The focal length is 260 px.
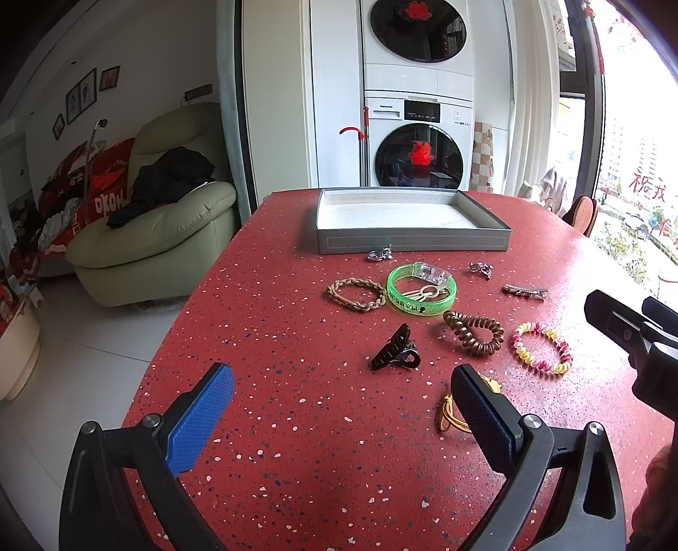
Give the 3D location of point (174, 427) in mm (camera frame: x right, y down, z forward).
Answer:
(-53, 43, 61)

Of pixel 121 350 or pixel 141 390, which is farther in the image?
pixel 121 350

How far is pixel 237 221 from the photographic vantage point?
4.021 ft

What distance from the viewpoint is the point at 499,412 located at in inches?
2.73

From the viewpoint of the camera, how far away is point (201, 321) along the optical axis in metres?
0.252

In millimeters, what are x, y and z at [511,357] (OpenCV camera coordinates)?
(152, 60, 195)

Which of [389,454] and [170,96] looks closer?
[389,454]

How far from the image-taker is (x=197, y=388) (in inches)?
3.28

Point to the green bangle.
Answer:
(422, 293)

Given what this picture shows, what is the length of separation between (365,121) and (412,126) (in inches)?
12.13

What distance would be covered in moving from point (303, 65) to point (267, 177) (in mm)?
538

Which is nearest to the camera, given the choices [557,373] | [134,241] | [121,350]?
[557,373]

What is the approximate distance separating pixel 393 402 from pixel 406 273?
16.2 centimetres

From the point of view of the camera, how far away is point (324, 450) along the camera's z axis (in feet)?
0.482

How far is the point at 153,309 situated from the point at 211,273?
1.136 m

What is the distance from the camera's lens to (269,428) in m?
0.160

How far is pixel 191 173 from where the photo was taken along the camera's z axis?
1046 millimetres

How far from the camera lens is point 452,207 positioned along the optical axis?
49.7 centimetres
